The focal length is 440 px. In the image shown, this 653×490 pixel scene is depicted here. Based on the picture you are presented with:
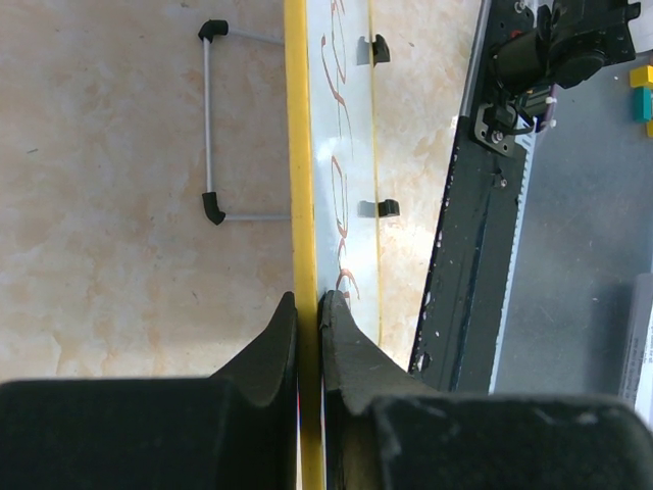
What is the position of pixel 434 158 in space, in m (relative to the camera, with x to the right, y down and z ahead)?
(0.114, -0.092, 0.474)

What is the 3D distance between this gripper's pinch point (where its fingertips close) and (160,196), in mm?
214

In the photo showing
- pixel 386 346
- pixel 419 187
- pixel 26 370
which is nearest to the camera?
pixel 26 370

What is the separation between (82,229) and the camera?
291 mm

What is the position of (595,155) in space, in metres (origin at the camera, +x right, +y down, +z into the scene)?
(0.387, -0.129, 0.642)

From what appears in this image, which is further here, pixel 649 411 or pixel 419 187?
pixel 649 411

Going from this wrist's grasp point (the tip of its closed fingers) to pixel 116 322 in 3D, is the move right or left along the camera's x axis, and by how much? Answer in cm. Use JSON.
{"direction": "left", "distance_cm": 14.2}

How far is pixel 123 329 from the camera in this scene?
0.998 ft

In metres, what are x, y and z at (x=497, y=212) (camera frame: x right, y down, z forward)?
(0.199, -0.038, 0.520)

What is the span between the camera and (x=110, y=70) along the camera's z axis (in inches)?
11.94

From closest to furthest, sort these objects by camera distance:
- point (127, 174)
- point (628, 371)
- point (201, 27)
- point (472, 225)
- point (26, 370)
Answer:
point (26, 370)
point (127, 174)
point (201, 27)
point (472, 225)
point (628, 371)

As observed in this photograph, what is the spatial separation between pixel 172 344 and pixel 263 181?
0.481ft

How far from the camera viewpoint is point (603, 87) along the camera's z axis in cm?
65.9

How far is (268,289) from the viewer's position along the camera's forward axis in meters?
0.364

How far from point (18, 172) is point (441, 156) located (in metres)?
0.384

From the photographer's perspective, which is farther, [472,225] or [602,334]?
[602,334]

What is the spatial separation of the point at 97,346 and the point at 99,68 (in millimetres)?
192

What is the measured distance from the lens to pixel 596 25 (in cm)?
40.1

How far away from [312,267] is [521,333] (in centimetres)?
49.2

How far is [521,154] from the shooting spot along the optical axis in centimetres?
54.9

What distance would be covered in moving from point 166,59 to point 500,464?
0.357 m

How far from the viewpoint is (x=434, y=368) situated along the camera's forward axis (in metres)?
0.463

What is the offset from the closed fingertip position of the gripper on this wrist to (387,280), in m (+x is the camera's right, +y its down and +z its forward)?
(0.064, 0.015, 0.285)

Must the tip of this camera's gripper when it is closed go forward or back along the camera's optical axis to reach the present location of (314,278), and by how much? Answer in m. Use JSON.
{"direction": "back", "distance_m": 0.028}

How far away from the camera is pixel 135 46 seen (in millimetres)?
312

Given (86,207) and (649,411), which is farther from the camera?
(649,411)

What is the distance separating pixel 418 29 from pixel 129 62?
0.990ft
